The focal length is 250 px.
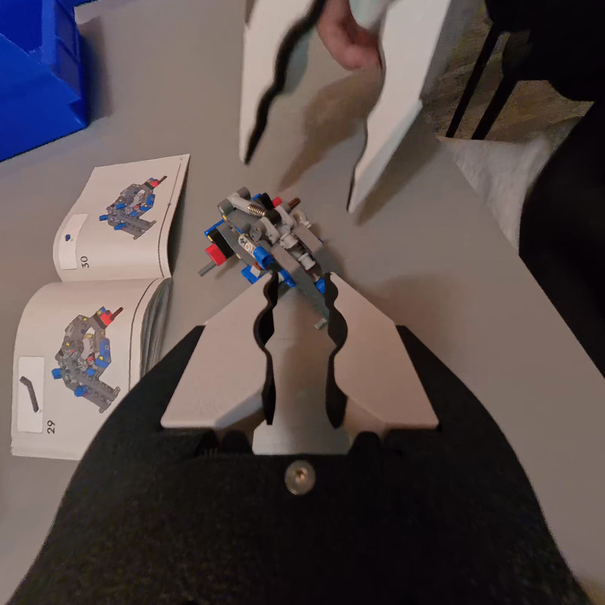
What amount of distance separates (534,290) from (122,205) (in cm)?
33.5

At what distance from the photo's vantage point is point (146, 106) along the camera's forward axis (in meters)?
0.282

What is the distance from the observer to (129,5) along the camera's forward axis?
0.349m

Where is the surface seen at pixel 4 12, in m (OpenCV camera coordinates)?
(-0.361, -0.352, 0.308)

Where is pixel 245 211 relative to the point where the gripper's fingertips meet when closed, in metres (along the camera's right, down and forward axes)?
(-0.037, -0.045, 0.012)

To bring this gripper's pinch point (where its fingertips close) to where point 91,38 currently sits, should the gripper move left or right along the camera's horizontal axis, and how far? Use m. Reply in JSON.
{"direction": "left", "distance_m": 0.281}

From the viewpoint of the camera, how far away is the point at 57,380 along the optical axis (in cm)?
18.5

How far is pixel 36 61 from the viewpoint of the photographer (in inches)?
8.74

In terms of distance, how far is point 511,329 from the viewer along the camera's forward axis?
0.165 meters

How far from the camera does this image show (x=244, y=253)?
184 mm

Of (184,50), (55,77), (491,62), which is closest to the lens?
(55,77)

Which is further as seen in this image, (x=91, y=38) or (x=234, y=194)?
(x=91, y=38)

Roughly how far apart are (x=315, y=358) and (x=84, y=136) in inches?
13.84

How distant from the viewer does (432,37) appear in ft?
0.377

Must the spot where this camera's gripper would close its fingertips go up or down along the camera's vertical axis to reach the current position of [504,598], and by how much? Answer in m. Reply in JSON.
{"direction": "down", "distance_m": 0.058}

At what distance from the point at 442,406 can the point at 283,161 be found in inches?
9.22

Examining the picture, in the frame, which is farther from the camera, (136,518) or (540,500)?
(540,500)

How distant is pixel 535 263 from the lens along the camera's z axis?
0.201 m

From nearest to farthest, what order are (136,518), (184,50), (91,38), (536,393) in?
(136,518) < (536,393) < (184,50) < (91,38)

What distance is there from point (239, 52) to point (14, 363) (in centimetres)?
37.1

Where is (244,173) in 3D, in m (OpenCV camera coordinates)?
(-0.054, -0.119, 0.235)

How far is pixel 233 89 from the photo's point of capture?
0.887ft

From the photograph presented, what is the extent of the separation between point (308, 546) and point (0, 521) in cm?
27.1

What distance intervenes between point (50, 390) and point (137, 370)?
2.78 inches

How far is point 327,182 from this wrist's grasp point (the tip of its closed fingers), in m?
0.113

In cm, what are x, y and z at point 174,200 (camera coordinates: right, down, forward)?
(-11.4, -9.1, 22.7)

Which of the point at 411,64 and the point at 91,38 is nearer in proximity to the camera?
the point at 411,64
